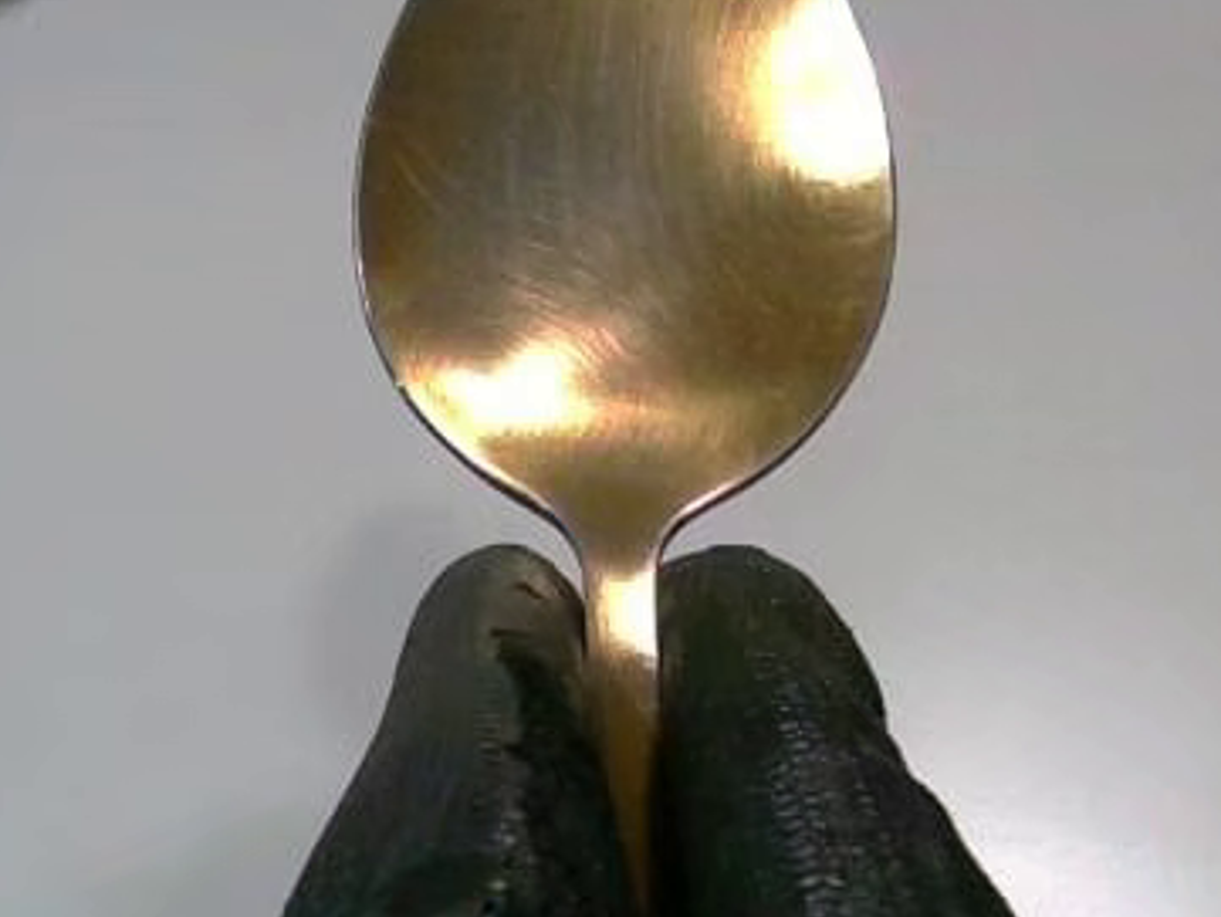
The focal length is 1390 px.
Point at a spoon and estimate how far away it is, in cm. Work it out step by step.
Pixel: (624, 164)
Edges: (360, 254), (813, 424)
Size in pixels = √((813 - 360)² + (424 - 254)²) = 484 px
Actual size ≈ 4.0 cm
Depth = focal length · actual size / size in pixels = 1390 · 4.0 / 484 = 11.5 cm
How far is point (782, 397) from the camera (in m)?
0.110
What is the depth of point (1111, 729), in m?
0.250
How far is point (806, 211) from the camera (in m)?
0.111
